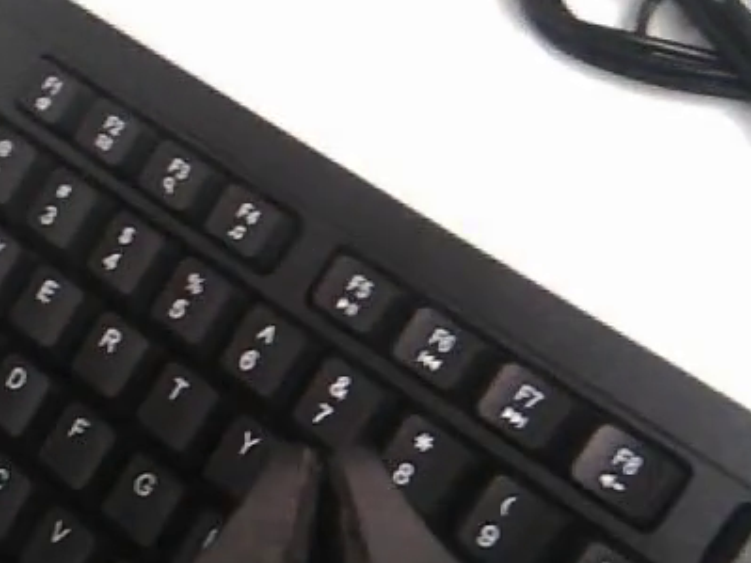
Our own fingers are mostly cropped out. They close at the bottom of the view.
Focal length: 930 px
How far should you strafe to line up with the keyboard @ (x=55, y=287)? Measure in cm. 5.6 cm left.
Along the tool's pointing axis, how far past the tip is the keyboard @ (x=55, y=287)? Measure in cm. 8.9 cm.
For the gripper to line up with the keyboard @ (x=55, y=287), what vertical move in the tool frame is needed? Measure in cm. 0.6 cm up.
